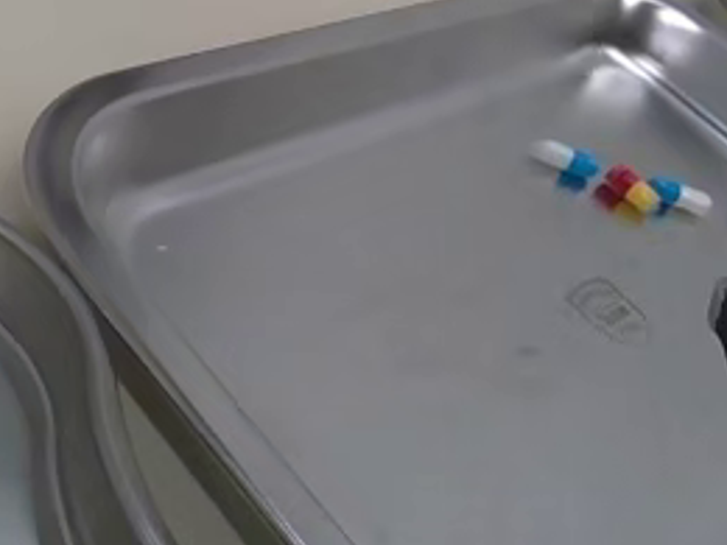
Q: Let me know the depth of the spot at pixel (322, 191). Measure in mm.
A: 304 mm.
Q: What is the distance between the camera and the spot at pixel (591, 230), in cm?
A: 34.6 cm.
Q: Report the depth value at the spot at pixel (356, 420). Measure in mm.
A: 249 mm.
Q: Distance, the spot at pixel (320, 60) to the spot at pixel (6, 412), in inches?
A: 5.9 in.
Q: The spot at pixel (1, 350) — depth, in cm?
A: 21.0 cm.
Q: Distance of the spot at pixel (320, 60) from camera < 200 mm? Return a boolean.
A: False
